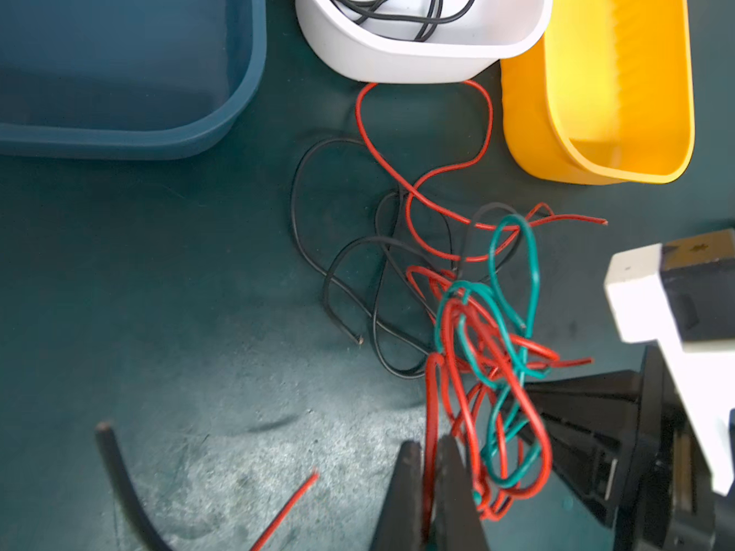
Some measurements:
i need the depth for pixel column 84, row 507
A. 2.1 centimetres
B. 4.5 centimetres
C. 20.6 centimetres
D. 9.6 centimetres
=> C.
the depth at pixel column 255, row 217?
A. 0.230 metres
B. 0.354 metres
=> A.
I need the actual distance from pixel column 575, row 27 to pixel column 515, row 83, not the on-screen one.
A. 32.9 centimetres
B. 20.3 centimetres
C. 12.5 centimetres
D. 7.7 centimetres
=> C.
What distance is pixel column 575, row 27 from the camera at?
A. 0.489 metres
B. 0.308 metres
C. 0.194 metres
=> B.
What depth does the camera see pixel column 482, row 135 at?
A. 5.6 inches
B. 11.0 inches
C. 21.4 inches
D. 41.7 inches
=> B.
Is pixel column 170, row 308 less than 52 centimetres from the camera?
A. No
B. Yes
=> B.
